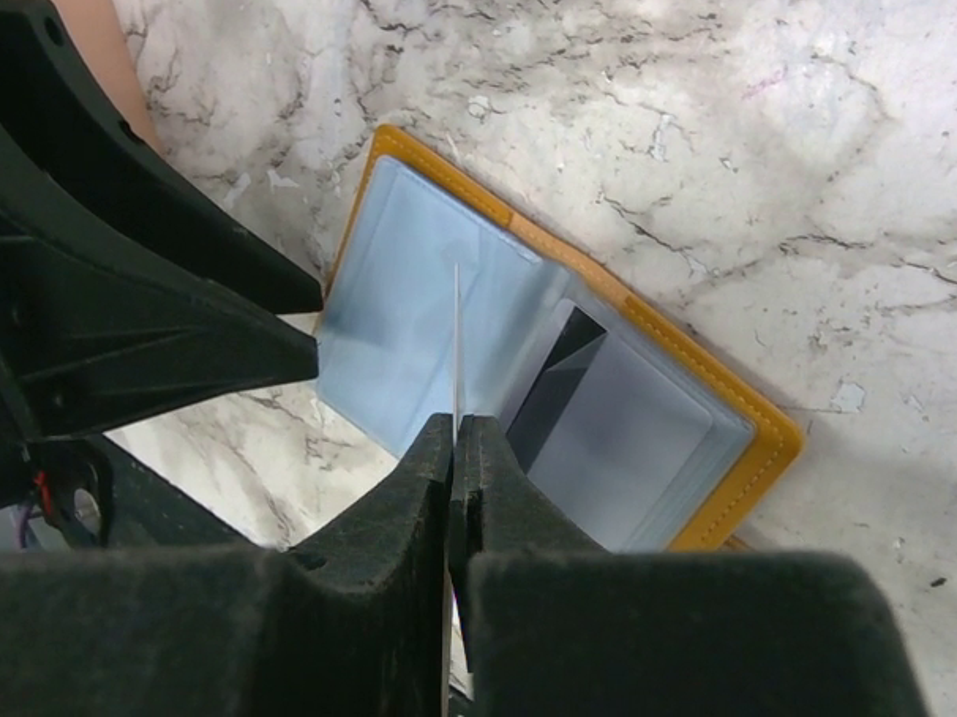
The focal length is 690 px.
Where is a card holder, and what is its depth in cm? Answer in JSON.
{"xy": [654, 447], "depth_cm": 18.0}
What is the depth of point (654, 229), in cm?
18.3
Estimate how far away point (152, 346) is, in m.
0.192
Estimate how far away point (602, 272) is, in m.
0.191
